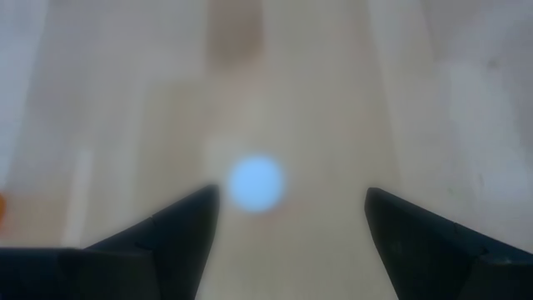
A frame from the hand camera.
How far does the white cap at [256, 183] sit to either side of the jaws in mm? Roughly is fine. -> Left by 16 mm
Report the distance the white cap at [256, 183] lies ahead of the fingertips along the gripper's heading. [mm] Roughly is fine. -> 17 mm
